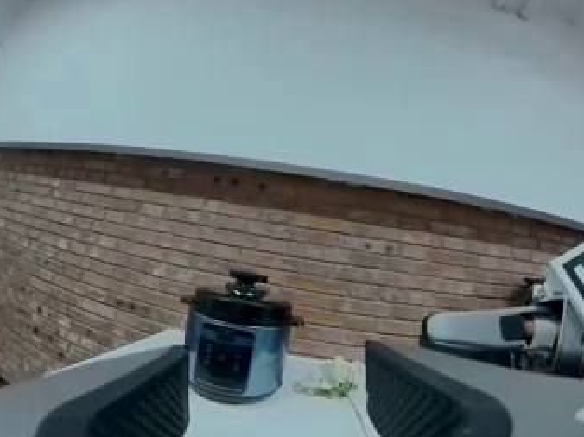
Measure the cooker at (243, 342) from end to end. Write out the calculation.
Real span ~ 29.3 cm
Opposite edges: (241, 269), (246, 401)
Span in the image = sqrt((246 - 241)**2 + (401 - 269)**2) = 132 px
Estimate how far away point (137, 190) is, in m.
1.076
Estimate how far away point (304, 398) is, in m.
0.564
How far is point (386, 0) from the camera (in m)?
1.093
